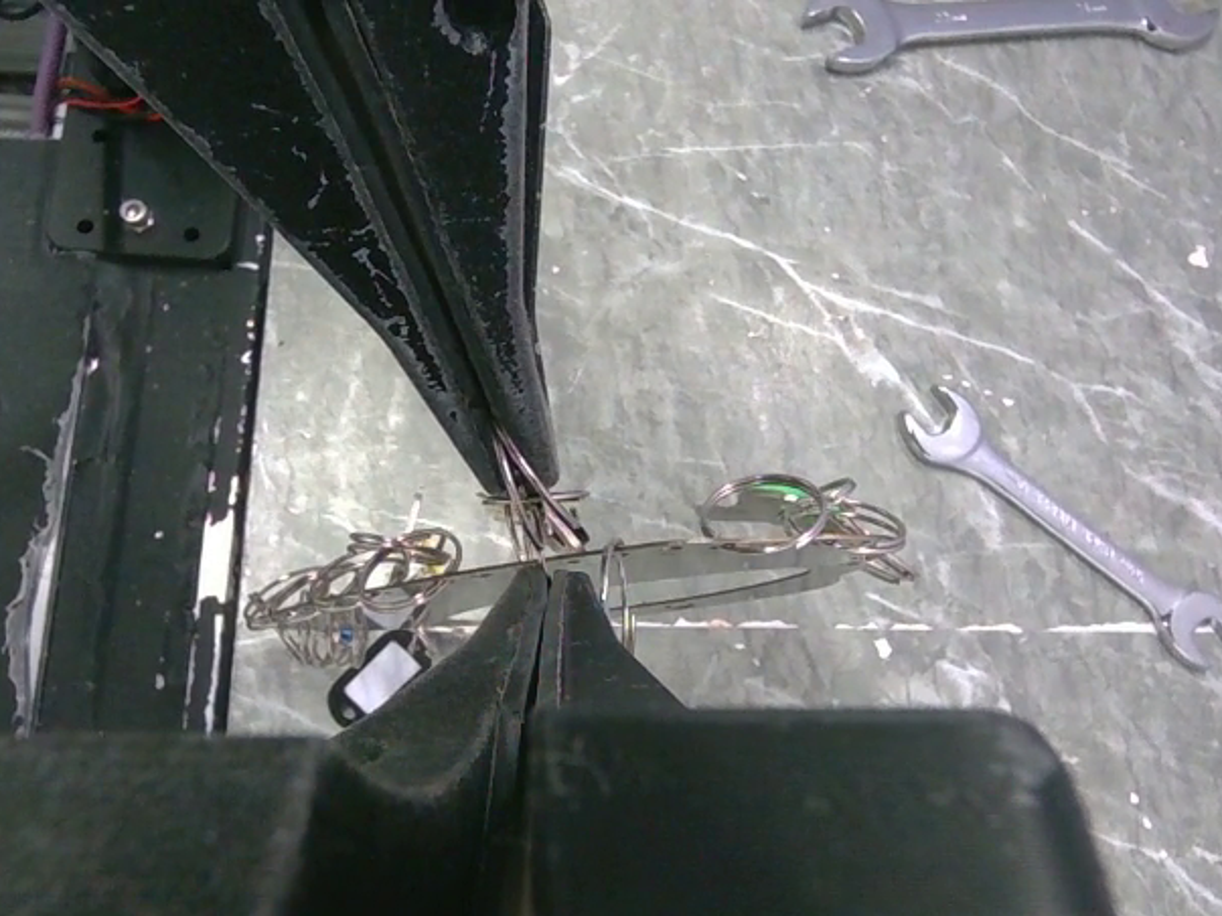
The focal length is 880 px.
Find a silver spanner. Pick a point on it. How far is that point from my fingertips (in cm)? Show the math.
Where the fingertips would meet: at (555, 593), depth ≈ 14.9 cm
Silver spanner: at (951, 446), depth ≈ 37.9 cm
Forward = object depth - fingertip depth = 37.9 - 14.9 = 23.0 cm
Right of the fingertips ≈ 16.2 cm
Down from the fingertips ≈ -3.4 cm
Distance = sqrt(forward^2 + right^2 + down^2) = sqrt(23.0^2 + 16.2^2 + (-3.4)^2) = 28.3 cm
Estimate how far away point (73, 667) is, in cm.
31.2
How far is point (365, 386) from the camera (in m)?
0.353
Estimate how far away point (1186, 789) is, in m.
0.363
